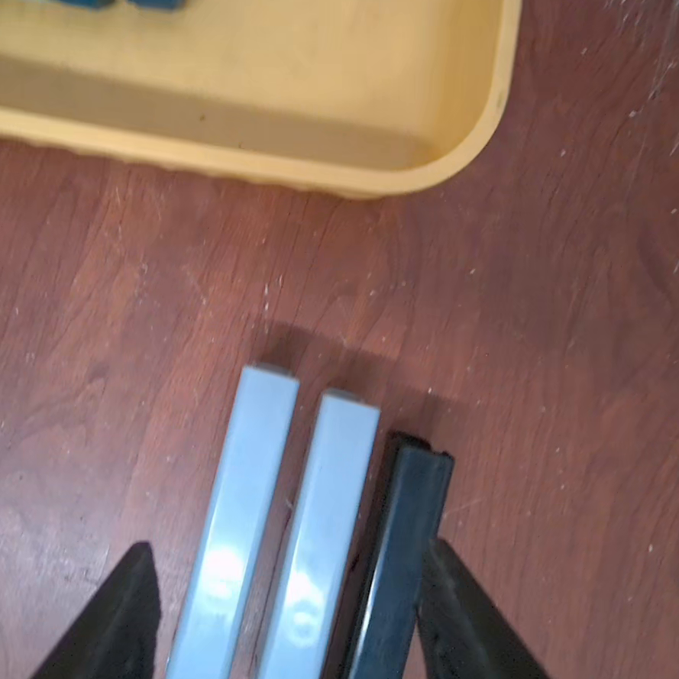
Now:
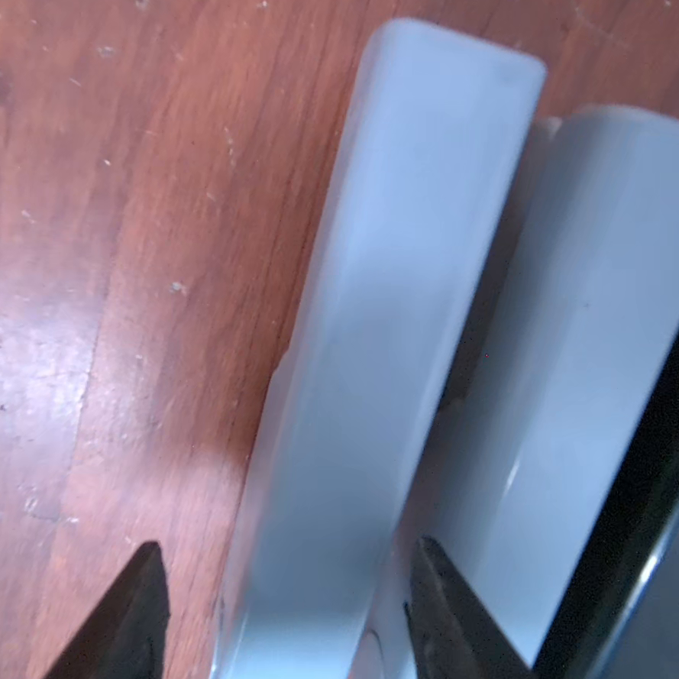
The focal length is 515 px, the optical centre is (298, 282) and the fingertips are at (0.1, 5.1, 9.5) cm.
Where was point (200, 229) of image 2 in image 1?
[181, 432]
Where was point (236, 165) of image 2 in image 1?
[198, 404]
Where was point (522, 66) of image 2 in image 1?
[291, 384]
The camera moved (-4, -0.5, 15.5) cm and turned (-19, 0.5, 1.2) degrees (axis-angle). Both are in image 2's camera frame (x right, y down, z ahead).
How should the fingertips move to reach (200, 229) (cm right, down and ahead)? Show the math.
Same point in image 1: (181, 432)
Lens distortion: small, but non-square pixels can throw off triangulation
Depth by eye ≈ 11.5 cm
Right of the camera = (x - centre x) × depth / focal length = (200 - 298) × 11.5 / 515 = -2.2 cm
Down from the camera = (y - centre y) × depth / focal length = (229 - 282) × 11.5 / 515 = -1.2 cm
Offset = (right, down, depth) - fingertips = (-2.2, -1.2, 11.5) - (0.1, 5.1, 9.5) = (-2.3, -6.3, 2.0) cm
Between the fingers? no
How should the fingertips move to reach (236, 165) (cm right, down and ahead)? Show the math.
Same point in image 1: (198, 404)
Lens distortion: small, but non-square pixels can throw off triangulation
Depth by eye ≈ 11.4 cm
Right of the camera ≈ -1.4 cm
Down from the camera ≈ -2.4 cm
Offset = (right, down, depth) - fingertips = (-1.4, -2.4, 11.4) - (0.1, 5.1, 9.5) = (-1.5, -7.5, 1.9) cm
Between the fingers? no
